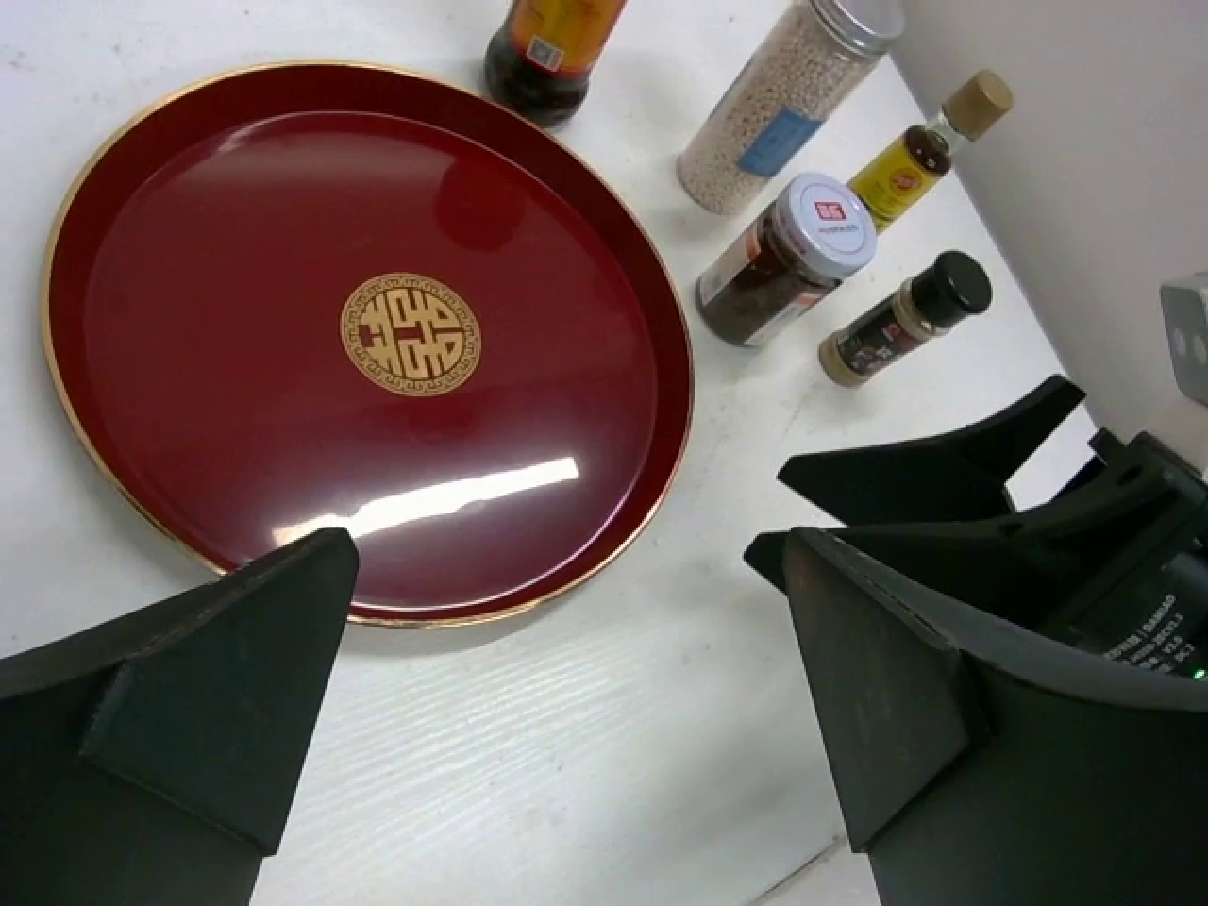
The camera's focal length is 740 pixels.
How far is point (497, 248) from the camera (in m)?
0.41
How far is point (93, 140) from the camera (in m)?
0.34
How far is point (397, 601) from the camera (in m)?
0.32
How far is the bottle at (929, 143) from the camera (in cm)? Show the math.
Physical span ≈ 3.2 cm
Edges: (915, 127), (950, 167)
Span in the image = √((950 − 915)² + (167 − 127)²) = 53 px
Distance = focal length × physical span / span in the image = 740 × 3.2 / 53 = 44.7 cm
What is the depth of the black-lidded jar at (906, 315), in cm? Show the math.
Physical span ≈ 10.8 cm
Edges: (823, 365), (982, 270)
Span in the image = √((982 − 823)² + (365 − 270)²) = 185 px
Distance = focal length × physical span / span in the image = 740 × 10.8 / 185 = 43.2 cm
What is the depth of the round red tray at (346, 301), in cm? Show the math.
Physical span ≈ 29.6 cm
Edges: (58, 223), (678, 456)
Span in the image = √((678 − 58)² + (456 − 223)²) = 662 px
Distance = focal length × physical span / span in the image = 740 × 29.6 / 662 = 33.1 cm
